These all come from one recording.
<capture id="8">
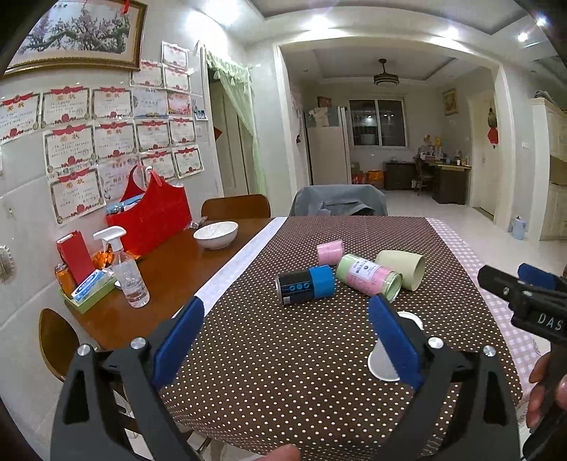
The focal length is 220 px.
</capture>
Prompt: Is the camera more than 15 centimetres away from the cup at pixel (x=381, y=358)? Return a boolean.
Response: true

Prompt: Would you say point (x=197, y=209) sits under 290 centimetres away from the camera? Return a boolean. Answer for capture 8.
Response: true

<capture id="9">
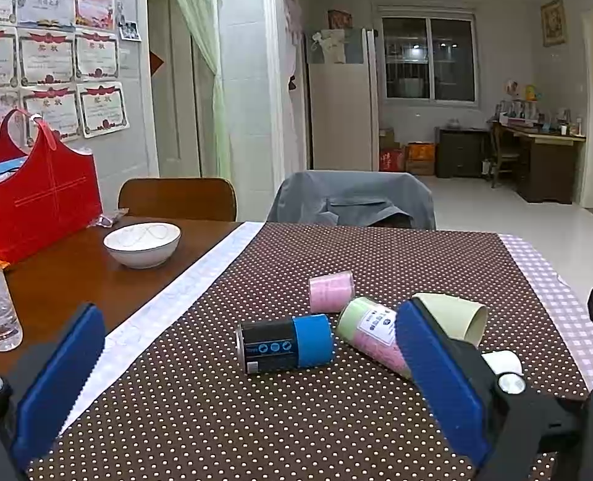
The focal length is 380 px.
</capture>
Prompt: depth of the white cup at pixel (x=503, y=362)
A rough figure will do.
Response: about 37 centimetres

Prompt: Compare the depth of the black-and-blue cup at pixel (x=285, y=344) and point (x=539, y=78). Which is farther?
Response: point (x=539, y=78)

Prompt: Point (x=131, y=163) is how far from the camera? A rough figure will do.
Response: about 152 centimetres

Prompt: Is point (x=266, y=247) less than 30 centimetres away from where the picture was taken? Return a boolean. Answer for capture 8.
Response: false

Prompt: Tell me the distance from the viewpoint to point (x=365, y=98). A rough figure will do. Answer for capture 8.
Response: about 398 centimetres

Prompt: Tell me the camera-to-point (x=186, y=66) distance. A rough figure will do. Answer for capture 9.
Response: about 229 centimetres

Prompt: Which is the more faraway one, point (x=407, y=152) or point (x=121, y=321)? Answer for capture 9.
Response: point (x=407, y=152)

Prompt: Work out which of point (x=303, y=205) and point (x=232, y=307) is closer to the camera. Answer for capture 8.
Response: point (x=232, y=307)

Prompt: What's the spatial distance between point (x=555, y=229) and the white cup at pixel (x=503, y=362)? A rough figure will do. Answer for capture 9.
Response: about 313 centimetres

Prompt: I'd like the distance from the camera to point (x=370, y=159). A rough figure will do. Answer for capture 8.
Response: about 458 centimetres

